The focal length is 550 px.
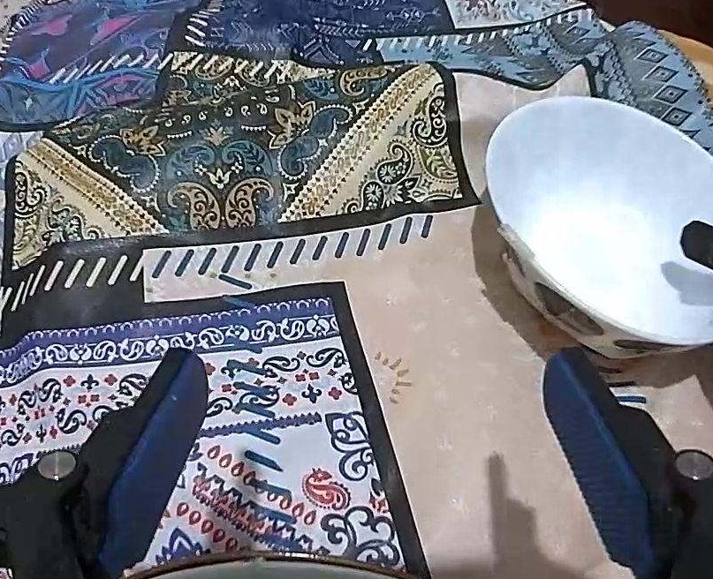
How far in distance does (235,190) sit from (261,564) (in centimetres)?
16.1

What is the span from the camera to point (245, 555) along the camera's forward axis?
0.160 m

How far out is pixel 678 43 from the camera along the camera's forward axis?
0.304 meters

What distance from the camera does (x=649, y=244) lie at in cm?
25.3

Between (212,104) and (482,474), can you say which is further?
(212,104)

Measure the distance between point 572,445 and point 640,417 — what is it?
0.66 inches

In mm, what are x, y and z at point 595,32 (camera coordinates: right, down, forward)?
(197, -206, 376)

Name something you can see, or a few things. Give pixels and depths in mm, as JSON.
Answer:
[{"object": "patchwork cloth", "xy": [218, 139], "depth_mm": 244}]

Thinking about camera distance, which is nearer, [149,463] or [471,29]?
[149,463]

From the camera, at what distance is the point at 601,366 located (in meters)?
0.221

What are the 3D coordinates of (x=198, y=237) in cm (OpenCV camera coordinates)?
(-7.0, -2.2, 23.4)

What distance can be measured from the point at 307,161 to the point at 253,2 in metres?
0.207

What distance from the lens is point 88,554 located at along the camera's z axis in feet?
0.216

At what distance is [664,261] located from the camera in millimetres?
247

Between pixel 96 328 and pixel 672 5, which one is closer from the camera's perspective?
pixel 96 328

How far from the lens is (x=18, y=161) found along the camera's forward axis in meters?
0.246

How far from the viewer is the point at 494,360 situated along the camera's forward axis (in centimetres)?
21.7

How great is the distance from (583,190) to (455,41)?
0.190 m
